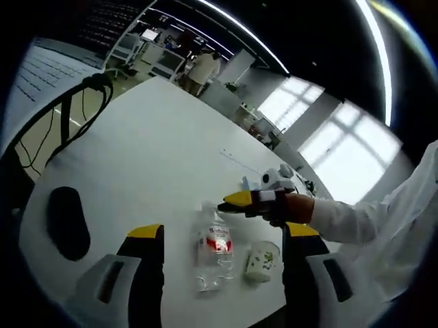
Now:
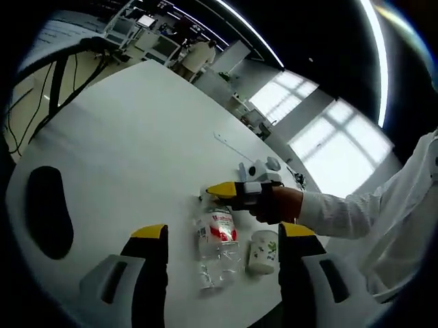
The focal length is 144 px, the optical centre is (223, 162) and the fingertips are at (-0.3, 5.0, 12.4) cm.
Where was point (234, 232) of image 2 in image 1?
[229, 243]
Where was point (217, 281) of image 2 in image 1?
[212, 286]
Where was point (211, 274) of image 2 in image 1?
[207, 279]
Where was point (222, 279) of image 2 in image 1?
[217, 284]
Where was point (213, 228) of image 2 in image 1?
[209, 239]
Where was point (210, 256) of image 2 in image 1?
[208, 263]
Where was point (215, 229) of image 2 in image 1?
[211, 240]
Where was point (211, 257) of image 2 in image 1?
[209, 265]
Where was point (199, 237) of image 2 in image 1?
[198, 247]
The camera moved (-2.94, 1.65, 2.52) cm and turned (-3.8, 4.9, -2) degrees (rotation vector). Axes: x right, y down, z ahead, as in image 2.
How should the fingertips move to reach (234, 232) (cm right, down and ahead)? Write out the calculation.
In image 1: (229, 243)
Lens distortion: significant, but it mostly cancels in the depth
Without the rotation = (229, 243) rotated by (3.8, -4.9, 2) degrees = (214, 231)
Disparity in x = 214 - 234 = -20 px
Pixels from centre = 214 - 223 = -9 px
Depth = (focal length * move right - pixels from centre * move ahead) / disparity = (144 * (-2.94) - (-9) * 2.52) / (-20) = (-423.36 - (-22.68)) / (-20) = -400.68 / (-20) = 20.0 cm
Right of the camera: about 1.6 cm
Down from the camera: about 10.6 cm
From the fingertips = (right, down, depth) - fingertips = (1.6, 10.6, 20.0) - (-0.3, 5.0, 12.4) = (1.9, 5.6, 7.6) cm
Between the fingers? no
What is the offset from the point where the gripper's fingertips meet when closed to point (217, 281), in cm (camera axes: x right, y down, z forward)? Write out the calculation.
In image 1: (212, 286)
Lens distortion: too large to triangulate
Estimated depth: about 14.6 cm
Right of the camera: about -0.8 cm
Down from the camera: about 16.2 cm
From the fingertips = (right, down, depth) - fingertips = (-0.8, 16.2, 14.6) - (-0.3, 5.0, 12.4) = (-0.5, 11.2, 2.2) cm
Between the fingers? no
